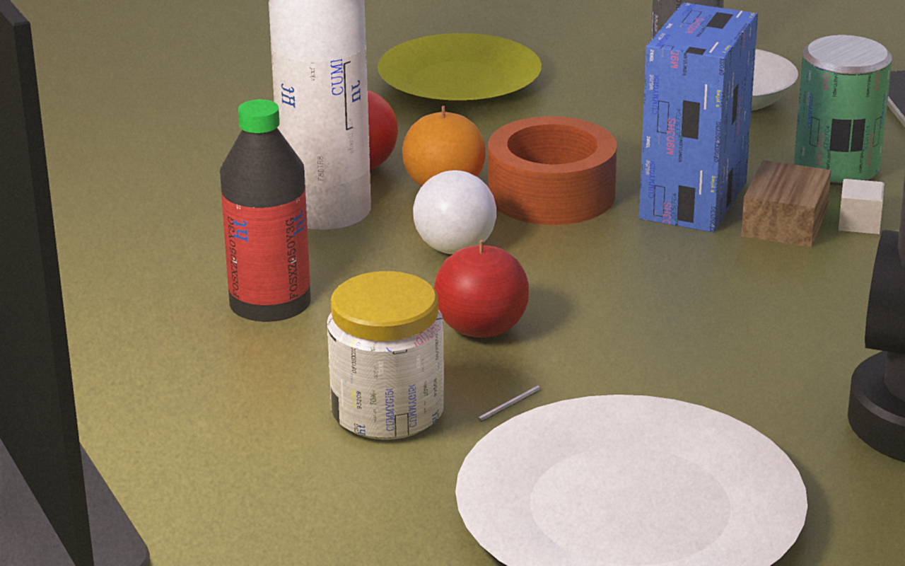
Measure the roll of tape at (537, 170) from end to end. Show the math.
True size ≈ 10.5 cm
Edges: (488, 170), (615, 170)
Size in the image = 615 − 488 = 127 px
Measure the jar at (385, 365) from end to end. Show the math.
True size ≈ 11.7 cm
Edges: (384, 271), (386, 439)
Size in the image = √((386 − 384)² + (439 − 271)²) = 168 px
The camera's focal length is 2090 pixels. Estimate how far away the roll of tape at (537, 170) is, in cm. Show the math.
Depth = focal length × true size ÷ size in the image = 2090 × 10.5 ÷ 127 = 172.8 cm
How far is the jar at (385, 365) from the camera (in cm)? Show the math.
Depth = focal length × true size ÷ size in the image = 2090 × 11.7 ÷ 168 = 145.6 cm
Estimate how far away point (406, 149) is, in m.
1.754
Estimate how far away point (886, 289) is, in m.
1.382
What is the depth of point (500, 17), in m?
2.106
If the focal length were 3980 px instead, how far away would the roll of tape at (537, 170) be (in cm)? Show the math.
Depth = focal length × true size ÷ size in the image = 3980 × 10.5 ÷ 127 = 329.1 cm
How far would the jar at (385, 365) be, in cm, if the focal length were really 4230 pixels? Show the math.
Depth = focal length × true size ÷ size in the image = 4230 × 11.7 ÷ 168 = 294.6 cm
